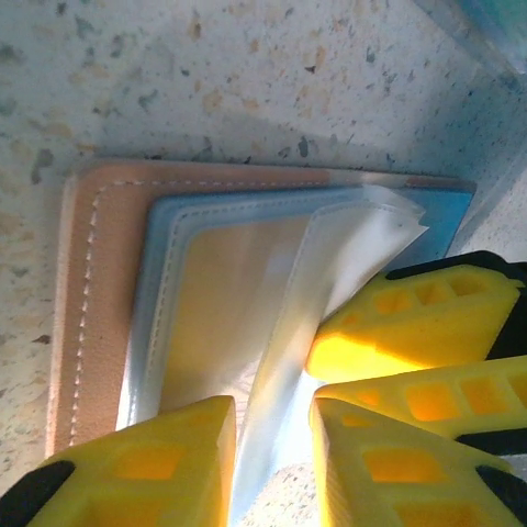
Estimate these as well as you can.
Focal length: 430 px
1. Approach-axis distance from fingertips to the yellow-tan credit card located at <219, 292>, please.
0.7 centimeters
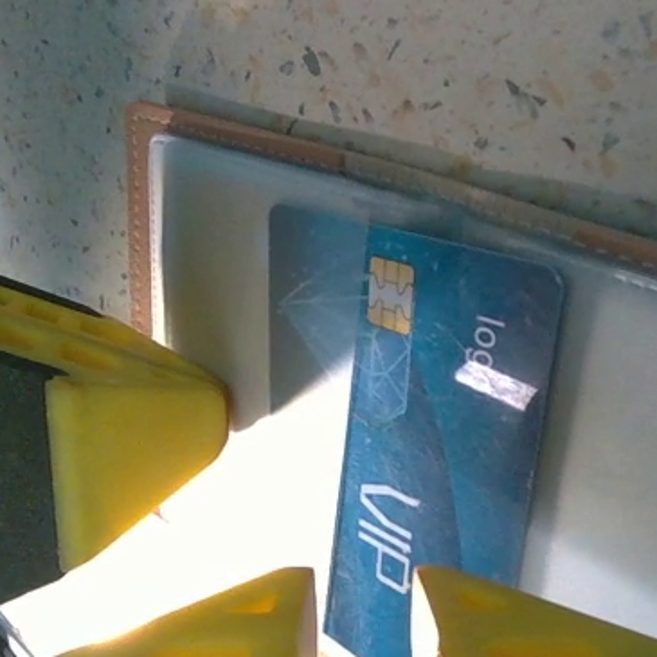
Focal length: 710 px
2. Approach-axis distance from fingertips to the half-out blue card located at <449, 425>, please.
2.4 centimeters
